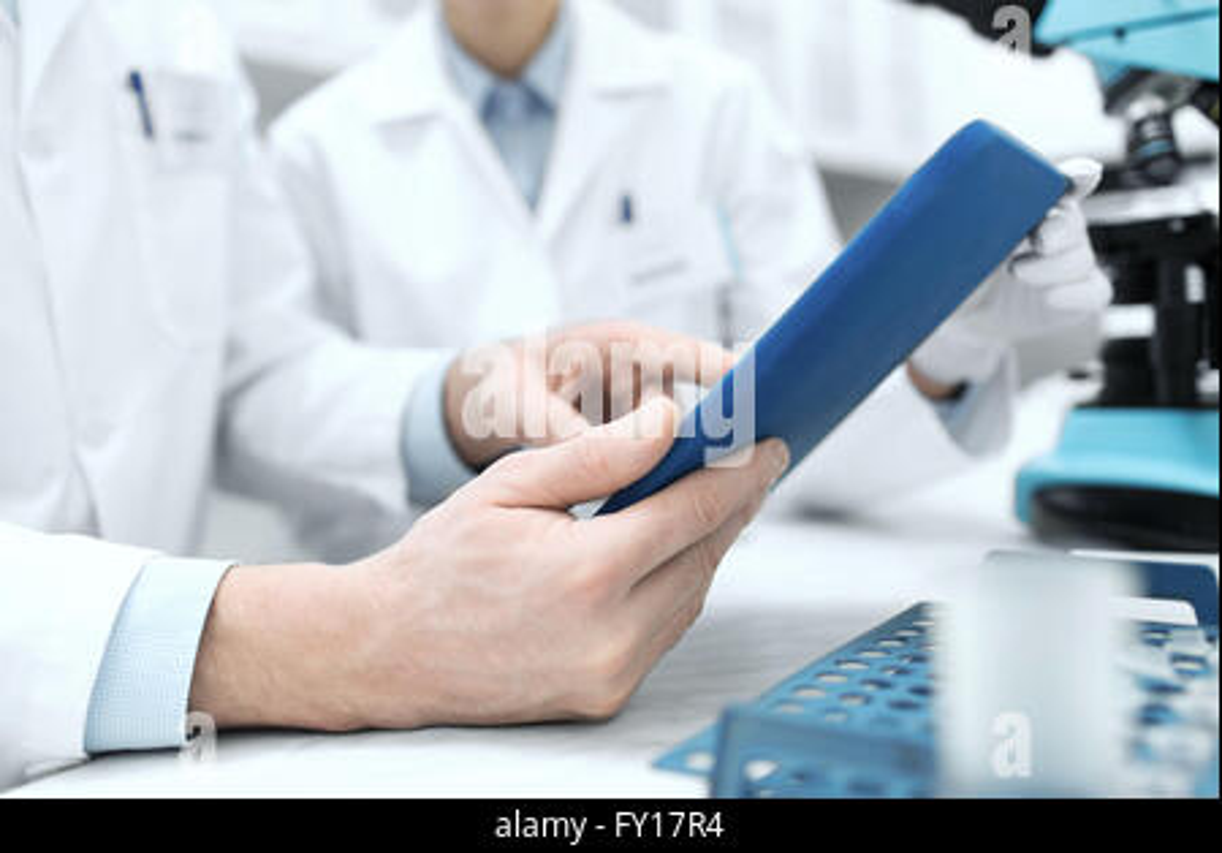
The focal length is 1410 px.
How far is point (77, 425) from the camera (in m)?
0.771
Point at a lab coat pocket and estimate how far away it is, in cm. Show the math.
Pixel: (186, 202)
Opposite edges: (183, 77), (188, 346)
Span in the image = √((188 − 183)² + (346 − 77)²) = 269 px
Real span ≈ 16.9 cm
Depth = focal length × real span / span in the image = 1410 × 16.9 / 269 = 88.6 cm
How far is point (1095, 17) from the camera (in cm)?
77.5
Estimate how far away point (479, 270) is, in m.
1.150
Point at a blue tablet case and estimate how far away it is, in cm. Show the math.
Pixel: (873, 302)
Opposite edges: (606, 509), (1035, 156)
Span in the image = √((1035 − 606)² + (509 − 156)²) = 556 px
Real span ≈ 19.0 cm
Depth = focal length × real span / span in the image = 1410 × 19.0 / 556 = 48.2 cm
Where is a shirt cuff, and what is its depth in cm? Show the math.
Pixel: (153, 658)
Opposite edges: (118, 751), (188, 560)
Span in the image = √((188 − 118)² + (751 − 560)²) = 203 px
Real span ≈ 7.8 cm
Depth = focal length × real span / span in the image = 1410 × 7.8 / 203 = 54.2 cm
